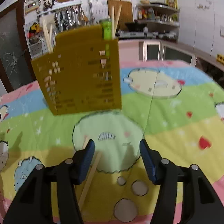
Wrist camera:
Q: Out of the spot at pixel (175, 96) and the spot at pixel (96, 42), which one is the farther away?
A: spot at pixel (175, 96)
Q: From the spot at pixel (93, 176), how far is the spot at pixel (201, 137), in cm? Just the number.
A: 18.1
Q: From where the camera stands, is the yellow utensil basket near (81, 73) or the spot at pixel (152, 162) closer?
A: spot at pixel (152, 162)
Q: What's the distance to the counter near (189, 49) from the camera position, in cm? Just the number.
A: 82.4
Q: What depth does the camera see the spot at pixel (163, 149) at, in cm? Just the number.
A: 13.4
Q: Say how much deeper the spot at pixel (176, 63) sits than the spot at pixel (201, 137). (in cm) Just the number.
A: 21.5
